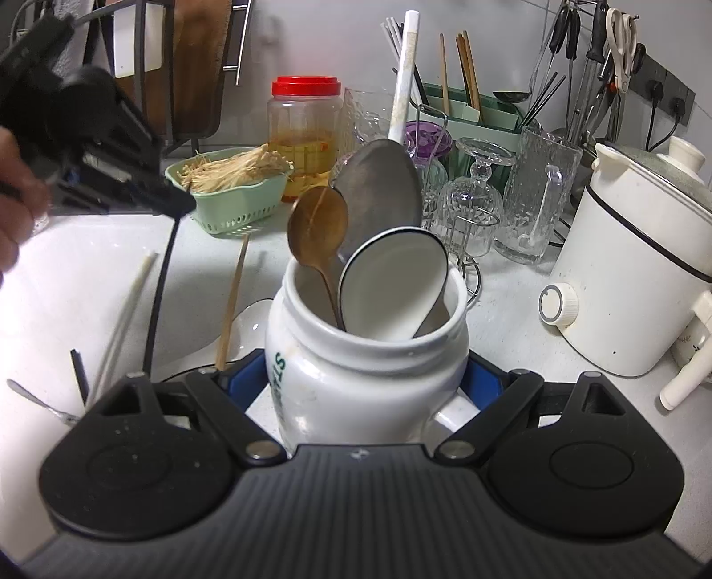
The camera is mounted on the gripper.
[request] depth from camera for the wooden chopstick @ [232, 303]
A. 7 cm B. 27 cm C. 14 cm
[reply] B
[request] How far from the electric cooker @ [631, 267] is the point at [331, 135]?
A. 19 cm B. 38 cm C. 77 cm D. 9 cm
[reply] B
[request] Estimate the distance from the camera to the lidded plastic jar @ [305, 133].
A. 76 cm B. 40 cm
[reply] B
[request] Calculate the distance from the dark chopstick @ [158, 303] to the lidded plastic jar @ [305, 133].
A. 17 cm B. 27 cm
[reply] B
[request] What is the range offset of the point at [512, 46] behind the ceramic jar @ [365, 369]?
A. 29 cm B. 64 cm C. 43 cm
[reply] A
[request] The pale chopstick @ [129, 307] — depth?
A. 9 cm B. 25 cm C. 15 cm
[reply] B
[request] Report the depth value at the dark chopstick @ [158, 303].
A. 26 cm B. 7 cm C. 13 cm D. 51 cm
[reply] A
